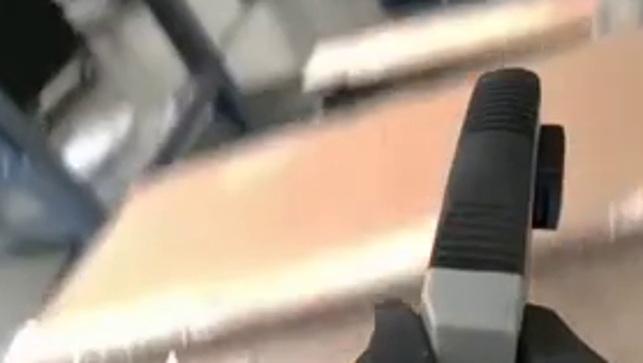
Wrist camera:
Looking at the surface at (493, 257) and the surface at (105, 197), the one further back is the surface at (105, 197).
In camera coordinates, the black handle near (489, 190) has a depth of 11 cm.
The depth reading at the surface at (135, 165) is 178 cm.
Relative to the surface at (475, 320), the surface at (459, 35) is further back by 63 cm.
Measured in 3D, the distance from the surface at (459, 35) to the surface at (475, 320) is 66 cm.
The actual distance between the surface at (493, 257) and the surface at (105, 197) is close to 166 cm.
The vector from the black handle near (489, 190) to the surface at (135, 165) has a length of 173 cm.
